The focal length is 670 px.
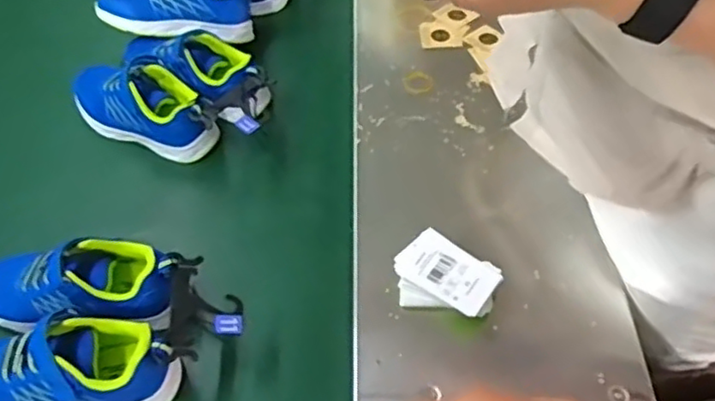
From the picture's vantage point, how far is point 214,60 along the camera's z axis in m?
0.795

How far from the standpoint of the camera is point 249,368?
600mm

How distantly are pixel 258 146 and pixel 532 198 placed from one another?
30.5cm

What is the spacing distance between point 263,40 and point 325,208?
311 mm

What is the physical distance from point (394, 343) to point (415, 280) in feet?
0.190

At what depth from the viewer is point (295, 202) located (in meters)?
0.701

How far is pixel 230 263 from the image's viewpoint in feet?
2.139

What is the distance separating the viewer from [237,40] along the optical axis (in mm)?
820

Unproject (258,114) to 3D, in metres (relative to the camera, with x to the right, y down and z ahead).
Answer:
(-0.107, -0.093, 0.717)

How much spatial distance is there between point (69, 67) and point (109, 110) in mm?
690

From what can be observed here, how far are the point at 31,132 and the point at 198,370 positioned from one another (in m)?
0.835

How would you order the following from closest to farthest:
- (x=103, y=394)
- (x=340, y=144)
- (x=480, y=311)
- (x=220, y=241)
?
(x=103, y=394), (x=480, y=311), (x=220, y=241), (x=340, y=144)

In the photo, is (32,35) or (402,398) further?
(32,35)

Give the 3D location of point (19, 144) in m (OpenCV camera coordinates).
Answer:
(-0.619, -0.104, 1.192)

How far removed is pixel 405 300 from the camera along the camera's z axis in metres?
0.595

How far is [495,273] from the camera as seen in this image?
596mm

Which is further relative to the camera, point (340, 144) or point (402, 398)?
point (340, 144)

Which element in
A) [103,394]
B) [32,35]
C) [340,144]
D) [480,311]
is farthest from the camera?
[32,35]

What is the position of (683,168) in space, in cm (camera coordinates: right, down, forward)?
(24.1, -2.4, 51.0)

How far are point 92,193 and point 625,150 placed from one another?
1028mm

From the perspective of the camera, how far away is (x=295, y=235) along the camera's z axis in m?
0.675

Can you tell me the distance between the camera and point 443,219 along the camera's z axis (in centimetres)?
66.4
